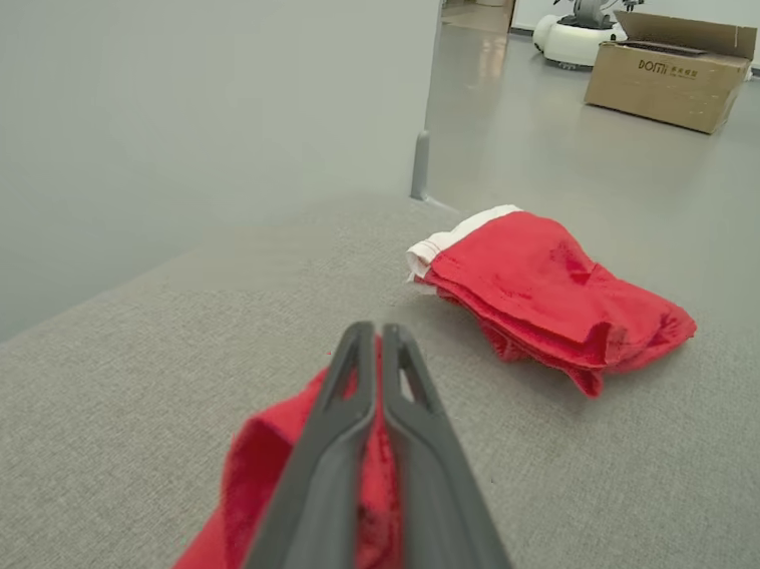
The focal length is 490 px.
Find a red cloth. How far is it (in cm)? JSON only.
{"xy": [565, 317], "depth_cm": 29.0}
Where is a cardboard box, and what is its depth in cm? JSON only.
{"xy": [668, 76], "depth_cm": 216.8}
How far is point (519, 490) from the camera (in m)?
0.248
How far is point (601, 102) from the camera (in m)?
2.455
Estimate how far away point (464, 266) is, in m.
0.323
